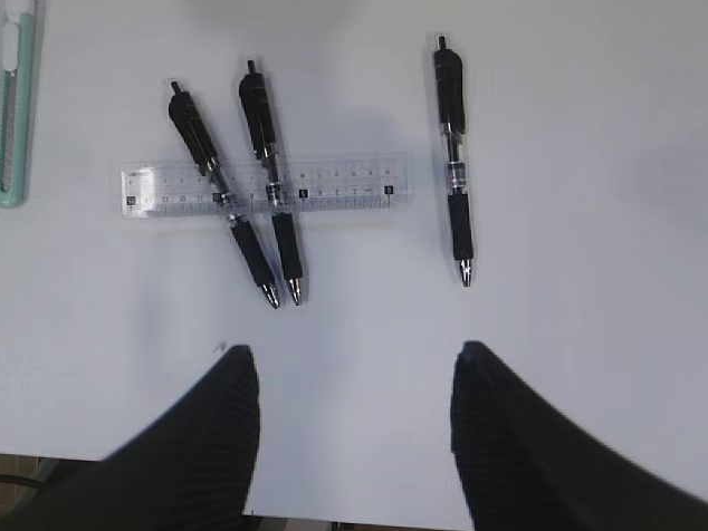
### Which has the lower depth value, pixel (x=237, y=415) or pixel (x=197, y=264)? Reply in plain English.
Of pixel (x=237, y=415) and pixel (x=197, y=264), nearest the camera position is pixel (x=237, y=415).

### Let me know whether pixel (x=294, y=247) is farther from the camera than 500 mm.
no

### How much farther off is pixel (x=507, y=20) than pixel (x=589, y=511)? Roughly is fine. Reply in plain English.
Seen from the camera, pixel (x=507, y=20) lies further off than pixel (x=589, y=511) by about 258 mm.

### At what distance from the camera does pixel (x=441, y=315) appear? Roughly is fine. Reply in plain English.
In this image, the depth of pixel (x=441, y=315) is roughly 326 mm.

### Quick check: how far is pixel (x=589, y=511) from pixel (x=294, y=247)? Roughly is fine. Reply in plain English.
As the crow flies, pixel (x=589, y=511) to pixel (x=294, y=247) is 267 mm.

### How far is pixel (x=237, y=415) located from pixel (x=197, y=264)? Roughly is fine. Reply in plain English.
Straight-line distance, pixel (x=237, y=415) to pixel (x=197, y=264): 243 mm.

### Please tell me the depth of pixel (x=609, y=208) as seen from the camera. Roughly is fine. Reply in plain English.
Pixel (x=609, y=208) is at a depth of 321 mm.

